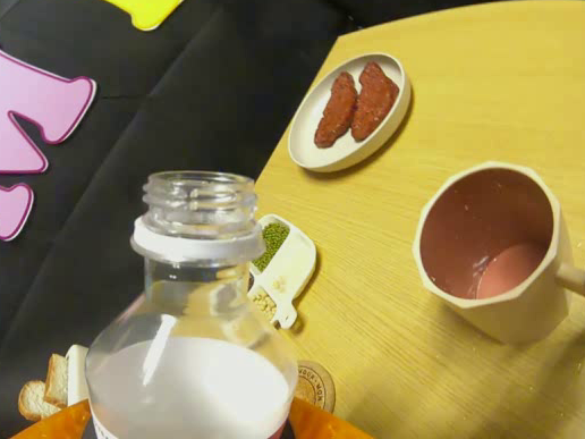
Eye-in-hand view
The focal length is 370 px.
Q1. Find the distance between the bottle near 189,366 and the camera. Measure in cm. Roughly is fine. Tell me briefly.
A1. The bottle near 189,366 has a depth from the camera of 8cm.

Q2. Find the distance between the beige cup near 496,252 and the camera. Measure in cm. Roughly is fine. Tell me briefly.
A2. The beige cup near 496,252 has a depth from the camera of 24cm.

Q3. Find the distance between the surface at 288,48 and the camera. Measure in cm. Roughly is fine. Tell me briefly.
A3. The surface at 288,48 has a depth from the camera of 79cm.

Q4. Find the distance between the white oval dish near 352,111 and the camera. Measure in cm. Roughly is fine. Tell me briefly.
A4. The white oval dish near 352,111 has a depth from the camera of 52cm.

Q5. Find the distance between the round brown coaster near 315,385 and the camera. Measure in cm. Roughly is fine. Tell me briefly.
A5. The round brown coaster near 315,385 has a depth from the camera of 30cm.

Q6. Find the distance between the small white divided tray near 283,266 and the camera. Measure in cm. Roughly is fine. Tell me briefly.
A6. The small white divided tray near 283,266 has a depth from the camera of 44cm.

